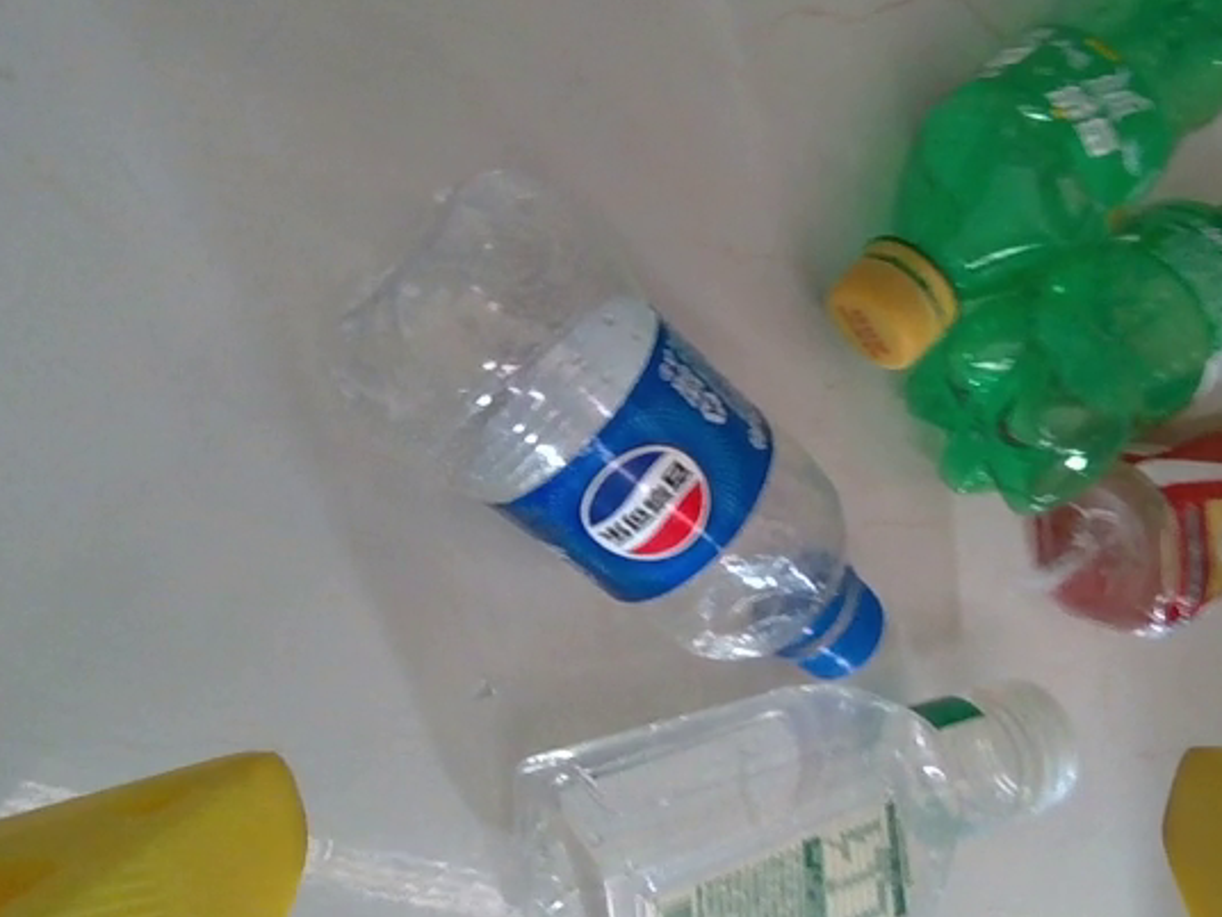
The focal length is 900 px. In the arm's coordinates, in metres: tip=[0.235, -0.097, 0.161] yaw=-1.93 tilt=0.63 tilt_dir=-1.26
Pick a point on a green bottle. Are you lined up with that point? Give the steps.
Green bottle: at (1068, 124)
Spot straight below the gripper: (438, 572)
Offset right in the picture ≈ 0.148 m
Offset up in the picture ≈ 0.111 m
Picture right, in the arm's axes = (cos(yaw), sin(yaw)) = (cos(-1.93), sin(-1.93)) = (-0.352, -0.936)
Picture up, in the arm's axes = (-sin(yaw), cos(yaw)) = (0.936, -0.352)
Move = offset right × picture right + offset up × picture up = 0.148 × (-0.352, -0.936) + 0.111 × (0.936, -0.352) = (0.052, -0.178) m
Target = tip + move = (0.235, -0.097) + (0.052, -0.178) = (0.287, -0.275) m
Length of the move = √(0.052² + (-0.178)²) = 0.185 m
Lined up (within 0.02 m)? 0.185 ≥ 0.02, so no
